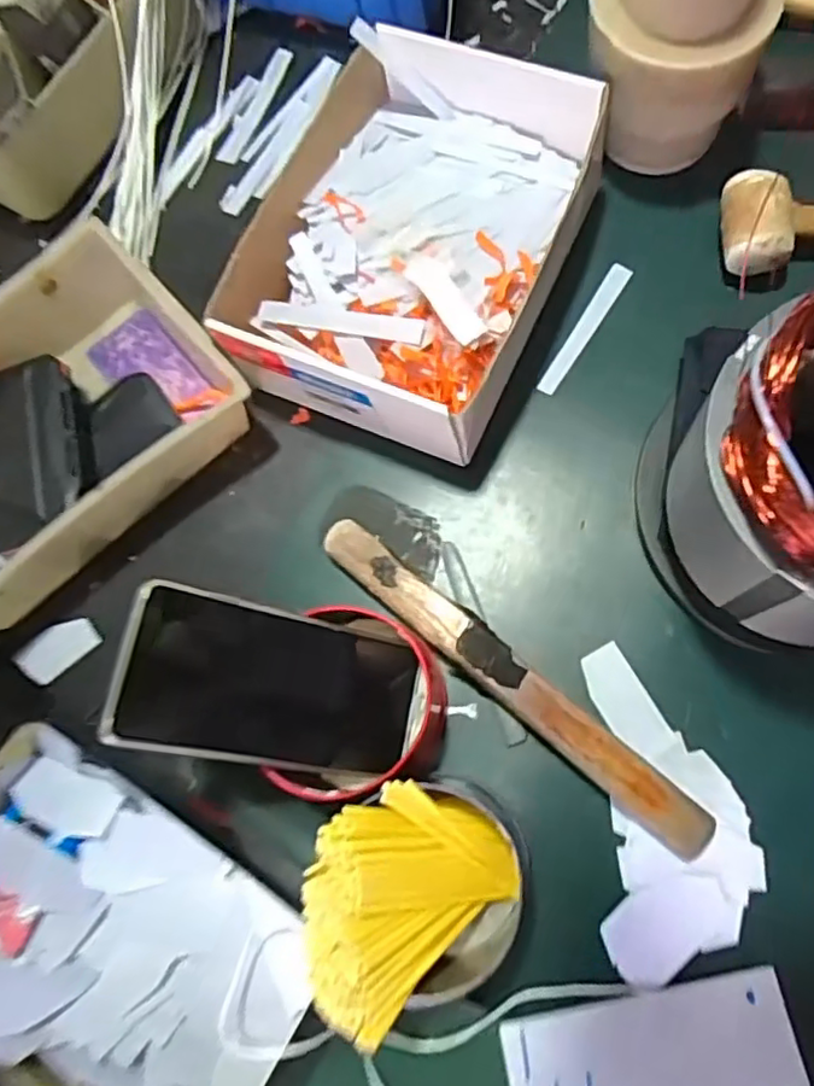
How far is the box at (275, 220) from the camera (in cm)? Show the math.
Endpoints: (501, 55), (330, 419)
Real size ≈ 26.5 cm
Size in the image = √((501 - 330)² + (419 - 55)²) = 402 px
Focal length ≈ 720 px
Distance = focal length × real size / size in the image = 720 × 26.5 / 402 = 47.5 cm
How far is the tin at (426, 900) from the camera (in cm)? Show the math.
Endpoints: (495, 817), (314, 1007)
Real size ≈ 13.3 cm
Size in the image = √((495 - 314)² + (1007 - 817)²) = 262 px
Distance = focal length × real size / size in the image = 720 × 13.3 / 262 = 36.5 cm
